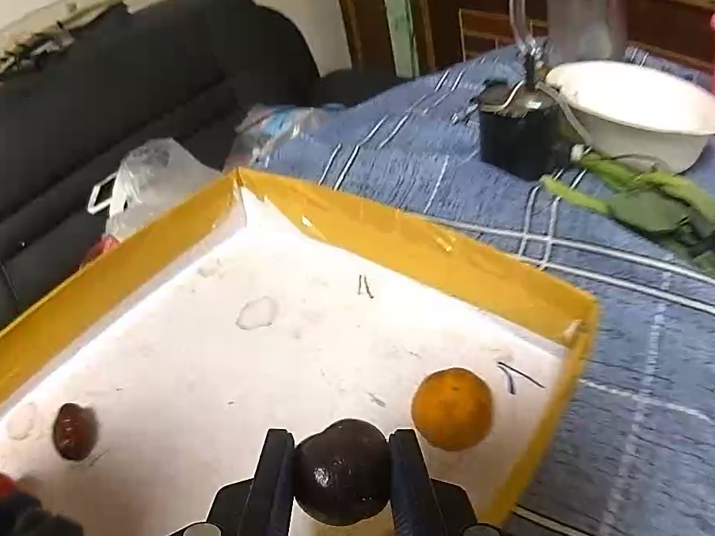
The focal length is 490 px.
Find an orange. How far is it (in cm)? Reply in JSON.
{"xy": [450, 410], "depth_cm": 17.3}
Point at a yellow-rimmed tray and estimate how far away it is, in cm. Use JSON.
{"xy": [297, 306], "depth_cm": 25.6}
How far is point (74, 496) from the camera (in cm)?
19.1
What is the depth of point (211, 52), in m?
0.942
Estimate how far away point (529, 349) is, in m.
0.211
